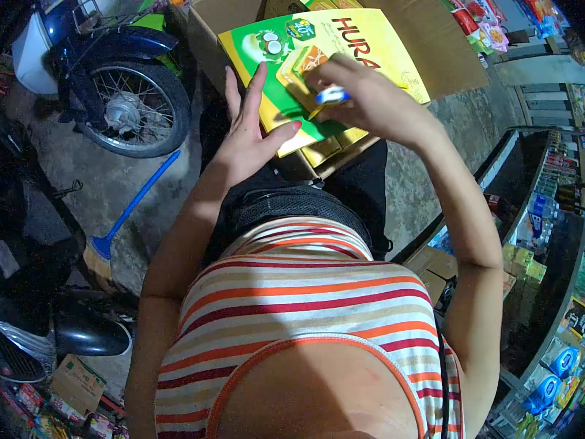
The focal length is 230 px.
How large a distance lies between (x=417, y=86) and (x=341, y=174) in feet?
0.867

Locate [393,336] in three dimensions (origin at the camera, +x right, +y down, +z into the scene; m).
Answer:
(0.082, 0.094, 0.151)

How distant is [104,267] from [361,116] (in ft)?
4.309

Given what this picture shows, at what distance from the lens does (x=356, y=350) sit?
144 mm

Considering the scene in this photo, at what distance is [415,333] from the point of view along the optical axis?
6.02 inches

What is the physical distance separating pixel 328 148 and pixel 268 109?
0.133 m

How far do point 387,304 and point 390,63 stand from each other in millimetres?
353

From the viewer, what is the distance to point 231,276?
0.176 m

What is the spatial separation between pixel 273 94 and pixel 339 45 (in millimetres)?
141

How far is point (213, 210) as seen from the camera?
27.0cm

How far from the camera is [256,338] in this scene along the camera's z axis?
15.0cm

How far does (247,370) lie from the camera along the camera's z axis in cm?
13.1

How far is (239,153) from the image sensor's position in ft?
0.786

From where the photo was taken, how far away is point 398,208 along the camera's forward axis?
1141 mm

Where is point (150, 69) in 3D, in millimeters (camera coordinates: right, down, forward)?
(-424, -457, 464)

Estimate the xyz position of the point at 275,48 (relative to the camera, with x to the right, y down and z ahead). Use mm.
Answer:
(-22, -234, 242)

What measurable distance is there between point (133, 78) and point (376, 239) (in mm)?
858

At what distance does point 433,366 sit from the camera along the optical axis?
0.132m
